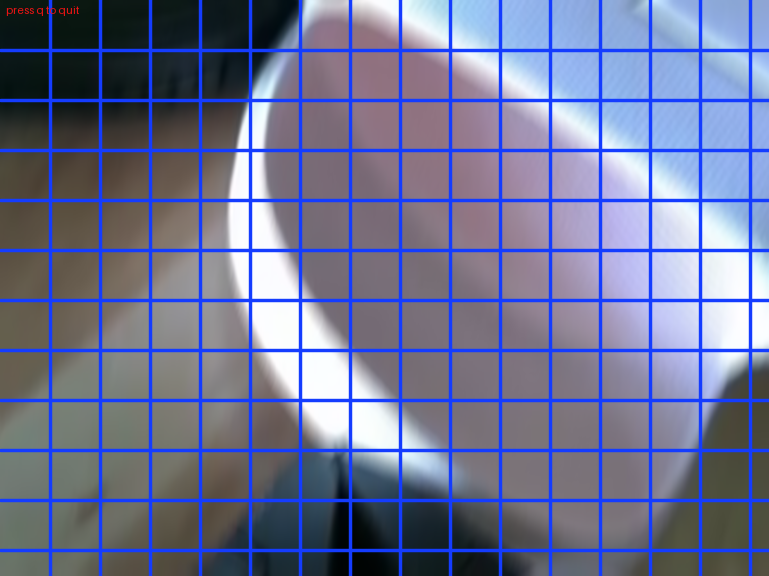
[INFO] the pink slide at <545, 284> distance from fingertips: 4.7 cm
